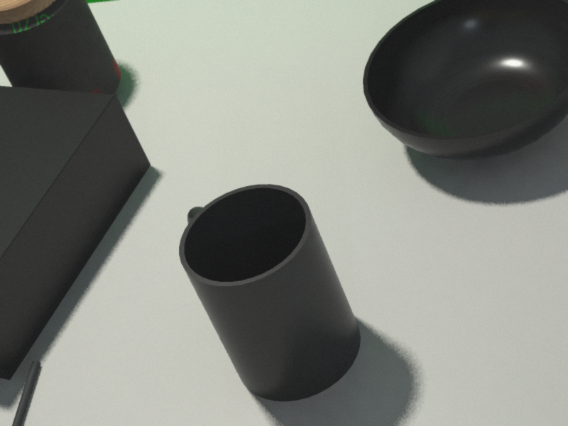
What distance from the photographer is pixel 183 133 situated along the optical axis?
1.09m

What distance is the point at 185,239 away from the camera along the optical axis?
858 mm

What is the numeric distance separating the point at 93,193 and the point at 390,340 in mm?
242

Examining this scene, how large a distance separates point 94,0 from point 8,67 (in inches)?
16.34

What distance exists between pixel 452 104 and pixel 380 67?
54 mm

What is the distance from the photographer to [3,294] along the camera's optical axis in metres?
0.95

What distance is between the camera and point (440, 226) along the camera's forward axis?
3.111 feet

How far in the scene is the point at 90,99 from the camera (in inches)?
40.77

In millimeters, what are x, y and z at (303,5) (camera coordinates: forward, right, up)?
(1155, 15, 155)

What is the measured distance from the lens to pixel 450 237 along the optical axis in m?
0.94

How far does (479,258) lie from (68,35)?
1.151 feet

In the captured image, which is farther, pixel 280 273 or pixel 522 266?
pixel 522 266

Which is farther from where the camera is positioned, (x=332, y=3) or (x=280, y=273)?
(x=332, y=3)

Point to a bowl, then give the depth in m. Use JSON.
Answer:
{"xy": [471, 76], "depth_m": 1.031}

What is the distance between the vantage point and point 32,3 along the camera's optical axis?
1065mm

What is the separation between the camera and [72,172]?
39.39 inches

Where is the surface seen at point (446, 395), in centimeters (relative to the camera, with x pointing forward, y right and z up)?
(85.5, 9.0, -10.1)
